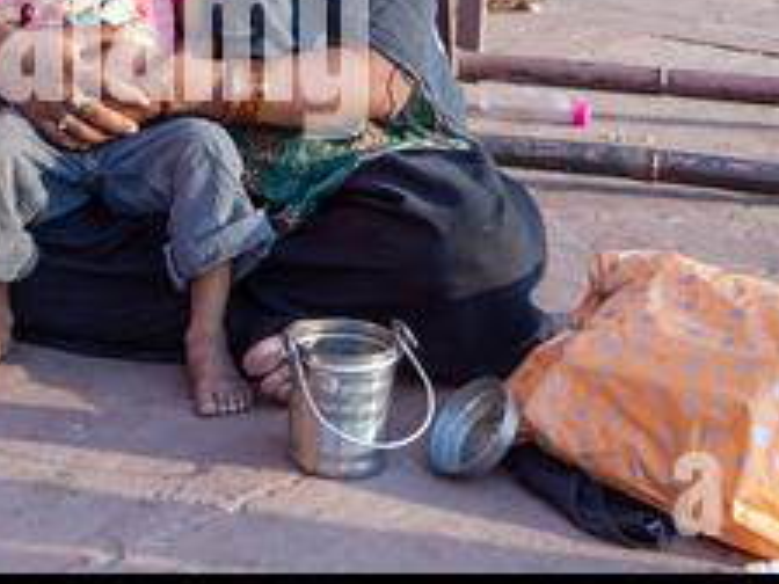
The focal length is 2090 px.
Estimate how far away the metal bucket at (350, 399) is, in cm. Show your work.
Edge pixels: (357, 319), (357, 479)
Real size ~ 21.4 cm
Size in the image = 479 - 319 = 160 px
Depth = focal length * real size / size in the image = 2090 * 21.4 / 160 = 279.5 cm
